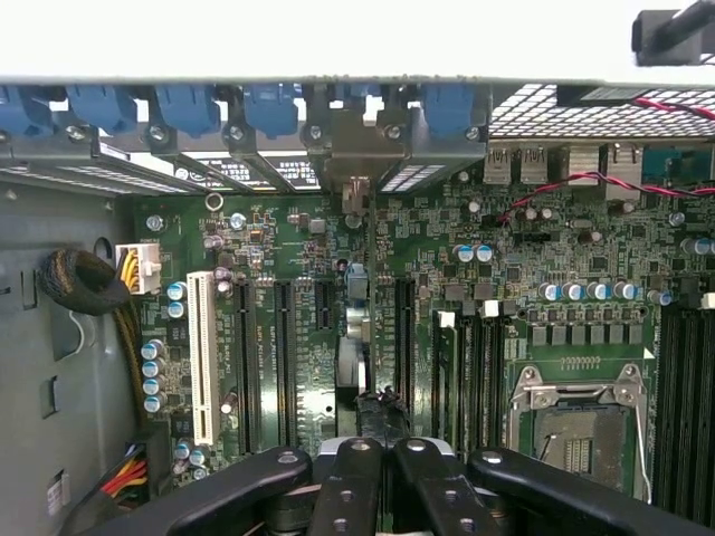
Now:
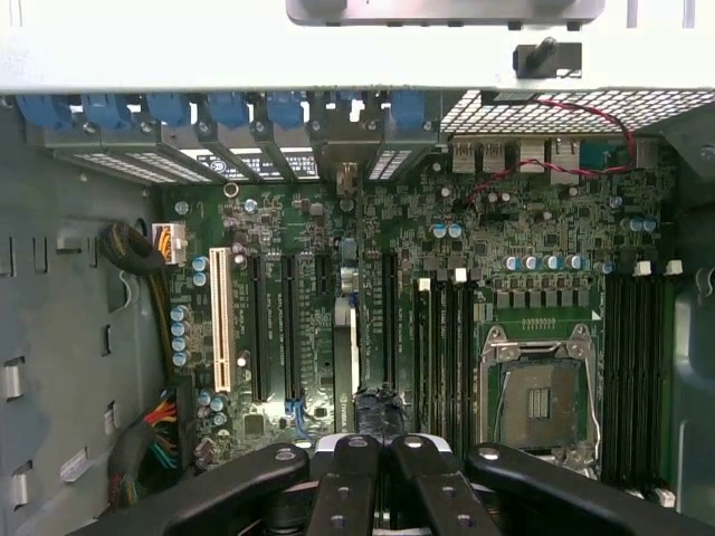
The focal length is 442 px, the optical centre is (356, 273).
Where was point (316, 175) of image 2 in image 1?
[317, 185]
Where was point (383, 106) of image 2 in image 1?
[410, 105]
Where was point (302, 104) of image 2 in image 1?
[295, 102]
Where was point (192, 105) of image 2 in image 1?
[140, 102]
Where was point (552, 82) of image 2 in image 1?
[690, 71]
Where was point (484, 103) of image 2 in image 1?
[562, 102]
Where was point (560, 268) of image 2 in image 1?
[608, 298]
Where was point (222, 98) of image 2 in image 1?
[178, 95]
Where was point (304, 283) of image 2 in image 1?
[302, 313]
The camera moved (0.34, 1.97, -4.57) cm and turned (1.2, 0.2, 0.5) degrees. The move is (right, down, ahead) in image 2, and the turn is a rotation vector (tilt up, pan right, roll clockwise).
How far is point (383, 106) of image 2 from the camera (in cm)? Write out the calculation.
In image 1: (410, 105)
Lens distortion: small
With the camera's turn undone = (410, 105) rotated by (-1.2, -0.2, -0.5) degrees = (407, 115)
Parallax in x = 407 - 383 = 24 px
Pixels from centre = 407 - 356 = 51 px
Depth = (focal length * move right - pixels from centre * move ahead) / parallax = (442 * 0.34 - 51 * (-4.57)) / 24 = (150.28 - (-233.07)) / 24 = 383.35 / 24 = 16.0 cm
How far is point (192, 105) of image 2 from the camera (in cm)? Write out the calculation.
In image 1: (140, 102)
Lens distortion: small
With the camera's turn undone = (140, 102) rotated by (-1.2, -0.2, -0.5) degrees = (138, 114)
Parallax in x = 138 - 192 = -54 px
Pixels from centre = 138 - 356 = -218 px
Depth = (focal length * move right - pixels from centre * move ahead) / parallax = (442 * 0.34 - (-218) * (-4.57)) / (-54) = (150.28 - 996.26) / (-54) = -845.98 / (-54) = 15.7 cm
